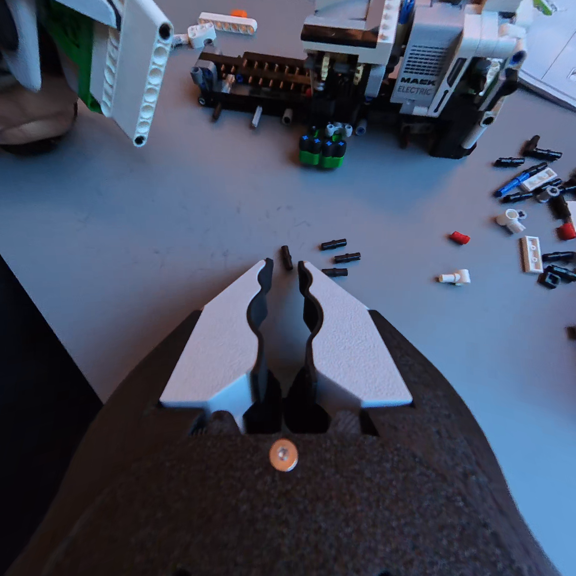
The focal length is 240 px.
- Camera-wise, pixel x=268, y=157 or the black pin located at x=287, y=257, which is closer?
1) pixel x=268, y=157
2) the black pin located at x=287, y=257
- 2
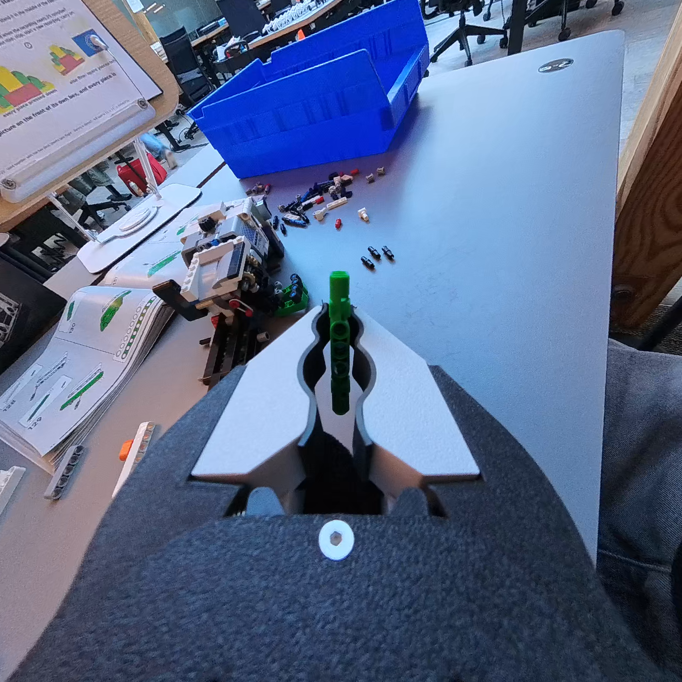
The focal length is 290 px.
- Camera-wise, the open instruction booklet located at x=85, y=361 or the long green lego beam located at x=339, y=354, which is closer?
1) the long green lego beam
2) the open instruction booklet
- 1
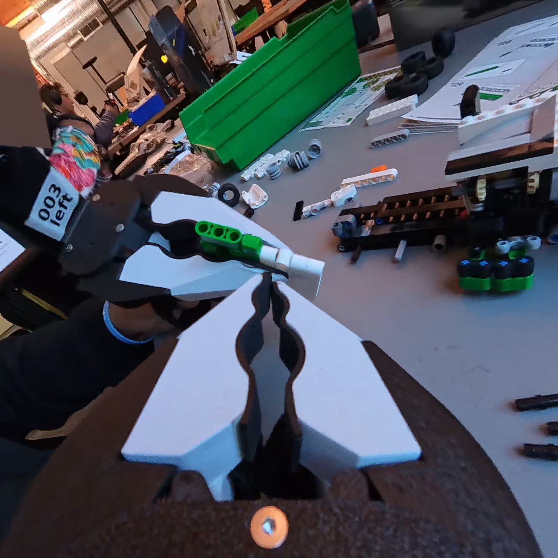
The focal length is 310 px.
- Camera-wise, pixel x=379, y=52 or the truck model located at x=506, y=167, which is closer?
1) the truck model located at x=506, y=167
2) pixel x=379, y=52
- 1
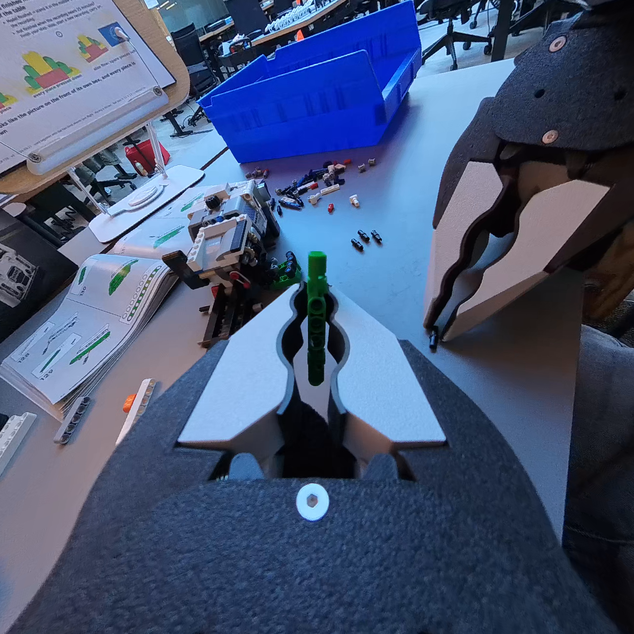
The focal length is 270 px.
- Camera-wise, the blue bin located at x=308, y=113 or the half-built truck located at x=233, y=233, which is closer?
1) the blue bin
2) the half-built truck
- 2
